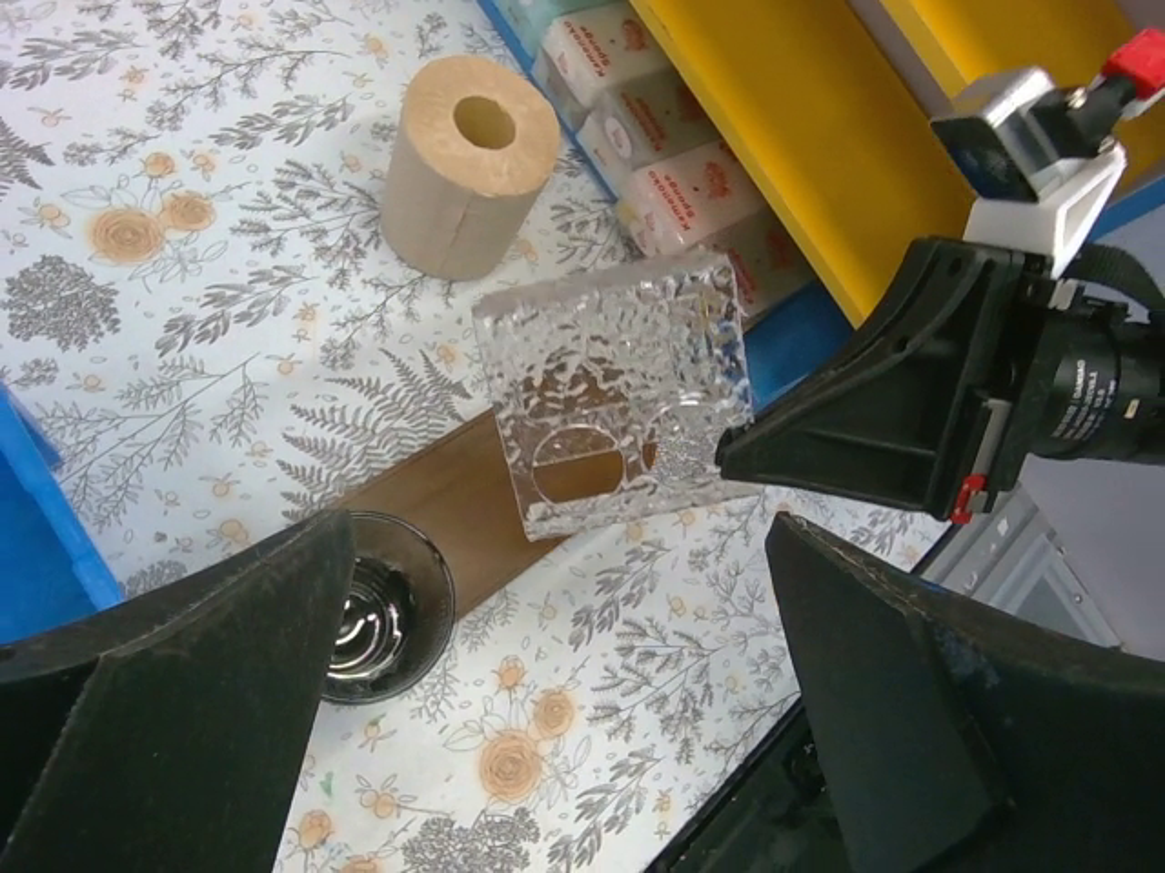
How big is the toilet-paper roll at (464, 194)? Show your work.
Real size ≈ 14.3 cm
Edge pixels: (446, 277), (495, 64)
Apparent size = sqrt((495 - 446)^2 + (277 - 64)^2) = 219 px
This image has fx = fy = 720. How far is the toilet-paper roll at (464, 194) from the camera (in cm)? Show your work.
Distance from the camera = focal length * real size / apparent size = 720 * 14.3 / 219 = 47.0 cm
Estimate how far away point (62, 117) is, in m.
0.454
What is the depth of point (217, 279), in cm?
46.1
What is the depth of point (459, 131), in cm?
46.0
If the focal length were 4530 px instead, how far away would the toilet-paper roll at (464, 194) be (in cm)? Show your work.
Distance from the camera = focal length * real size / apparent size = 4530 * 14.3 / 219 = 295.8 cm
